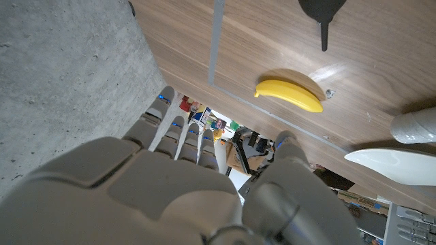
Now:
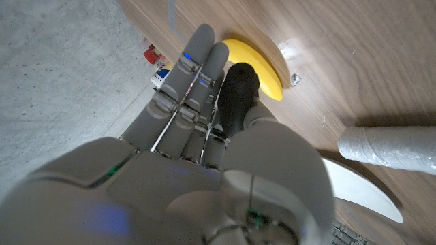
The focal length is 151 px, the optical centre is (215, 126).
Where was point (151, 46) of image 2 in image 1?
[184, 98]
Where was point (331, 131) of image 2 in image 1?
[379, 122]
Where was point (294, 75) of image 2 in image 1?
[328, 90]
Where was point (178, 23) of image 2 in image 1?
[217, 80]
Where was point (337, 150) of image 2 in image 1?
[393, 138]
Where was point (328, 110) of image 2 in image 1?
[369, 107]
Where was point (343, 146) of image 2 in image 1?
[397, 134]
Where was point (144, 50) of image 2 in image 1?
[179, 103]
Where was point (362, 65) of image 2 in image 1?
[386, 72]
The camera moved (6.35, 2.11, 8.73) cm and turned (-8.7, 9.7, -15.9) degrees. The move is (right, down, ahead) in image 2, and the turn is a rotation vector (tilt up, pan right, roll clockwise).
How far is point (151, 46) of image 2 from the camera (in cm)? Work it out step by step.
In image 1: (184, 98)
Lens distortion: small, but non-square pixels can throw off triangulation
Depth ≈ 89.1 cm
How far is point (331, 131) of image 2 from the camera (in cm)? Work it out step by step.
In image 1: (379, 122)
Lens distortion: small
Without the rotation = (379, 122) rotated by (8.7, -9.7, 15.9) degrees = (330, 137)
Parallax in y = 137 - 131 = 6 px, too small to triangulate
Depth ≈ 29.7 cm
